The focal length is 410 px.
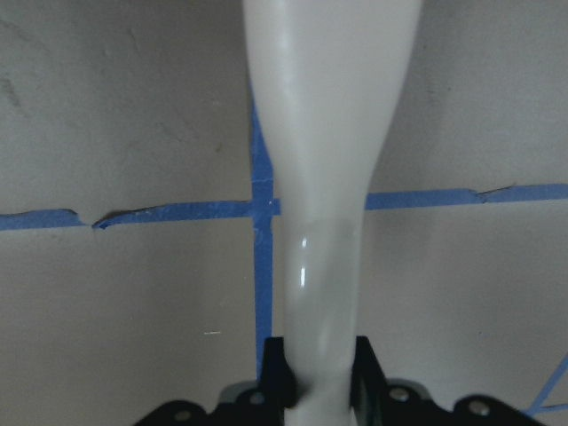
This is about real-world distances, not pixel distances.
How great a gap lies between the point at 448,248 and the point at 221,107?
14.8 centimetres

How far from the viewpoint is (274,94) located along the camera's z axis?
96 mm

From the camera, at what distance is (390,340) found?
10.85 inches

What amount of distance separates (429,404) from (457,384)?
9.73 inches

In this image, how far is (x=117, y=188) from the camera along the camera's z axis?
182 mm

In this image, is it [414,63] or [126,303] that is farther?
[126,303]

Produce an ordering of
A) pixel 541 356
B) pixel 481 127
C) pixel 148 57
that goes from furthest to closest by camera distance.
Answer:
pixel 541 356 > pixel 481 127 > pixel 148 57

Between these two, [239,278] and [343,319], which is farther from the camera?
[239,278]

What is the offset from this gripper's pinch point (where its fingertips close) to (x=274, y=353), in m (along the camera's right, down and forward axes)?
(-0.016, -0.011, -0.018)

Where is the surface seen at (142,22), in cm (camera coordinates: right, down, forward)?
(-5.2, -6.6, 14.4)

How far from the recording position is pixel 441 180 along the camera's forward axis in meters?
0.202

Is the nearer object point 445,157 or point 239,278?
point 445,157

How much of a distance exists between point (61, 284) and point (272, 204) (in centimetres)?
11.7

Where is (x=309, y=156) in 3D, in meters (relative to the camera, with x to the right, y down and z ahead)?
(0.005, -0.013, 0.102)

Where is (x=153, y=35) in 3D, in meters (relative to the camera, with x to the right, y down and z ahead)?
(-0.049, -0.063, 0.147)

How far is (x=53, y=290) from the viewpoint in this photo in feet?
0.694

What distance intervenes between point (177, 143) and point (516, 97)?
0.148m

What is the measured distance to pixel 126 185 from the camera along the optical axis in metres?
0.181

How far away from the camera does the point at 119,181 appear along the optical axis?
0.590 feet

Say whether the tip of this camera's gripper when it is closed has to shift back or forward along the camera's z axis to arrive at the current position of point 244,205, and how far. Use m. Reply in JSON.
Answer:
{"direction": "forward", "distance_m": 0.036}

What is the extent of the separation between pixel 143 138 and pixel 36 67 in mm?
44

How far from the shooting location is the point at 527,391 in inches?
13.59

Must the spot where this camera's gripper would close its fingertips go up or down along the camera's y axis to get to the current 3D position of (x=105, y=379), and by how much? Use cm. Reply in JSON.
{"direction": "down", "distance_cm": 4.8}

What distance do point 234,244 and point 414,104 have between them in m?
0.108

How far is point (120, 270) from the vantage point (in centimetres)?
20.9

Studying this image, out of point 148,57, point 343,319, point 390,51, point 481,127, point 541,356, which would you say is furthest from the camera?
point 541,356

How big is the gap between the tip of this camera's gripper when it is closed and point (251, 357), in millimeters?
118
